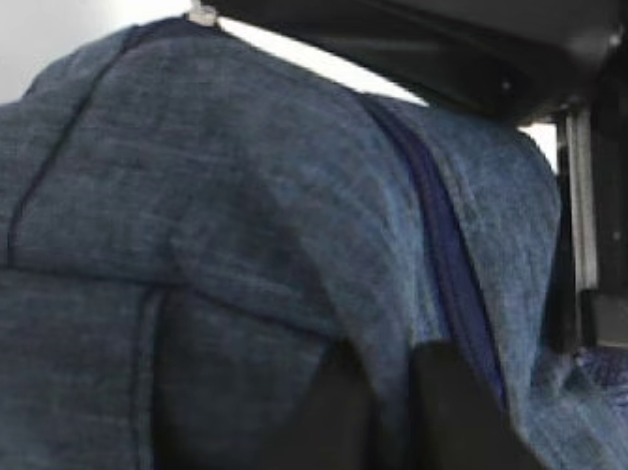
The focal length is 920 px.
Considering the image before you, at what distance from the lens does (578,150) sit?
16.2 cm

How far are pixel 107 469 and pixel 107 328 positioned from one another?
1.8cm

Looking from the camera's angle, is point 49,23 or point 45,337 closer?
point 45,337

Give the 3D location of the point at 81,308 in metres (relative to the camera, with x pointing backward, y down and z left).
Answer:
(-0.123, 0.009, 0.030)

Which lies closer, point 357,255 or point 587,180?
point 357,255

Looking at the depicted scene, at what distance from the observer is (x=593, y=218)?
15.9 cm

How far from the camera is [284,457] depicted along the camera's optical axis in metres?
0.089

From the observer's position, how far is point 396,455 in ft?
0.334

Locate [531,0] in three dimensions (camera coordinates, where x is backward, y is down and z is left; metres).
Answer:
(-0.147, -0.038, -0.035)

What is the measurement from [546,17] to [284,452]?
0.295 feet

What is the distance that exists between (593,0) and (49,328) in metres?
0.098

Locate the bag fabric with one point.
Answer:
(246, 220)

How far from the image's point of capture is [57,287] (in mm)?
124

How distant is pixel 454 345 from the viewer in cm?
11.8

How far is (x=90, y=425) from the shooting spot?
0.122 meters

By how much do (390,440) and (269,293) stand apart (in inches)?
0.93

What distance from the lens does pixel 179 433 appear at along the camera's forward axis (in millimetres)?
120

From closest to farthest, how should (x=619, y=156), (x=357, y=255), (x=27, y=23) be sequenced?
(x=357, y=255) < (x=619, y=156) < (x=27, y=23)
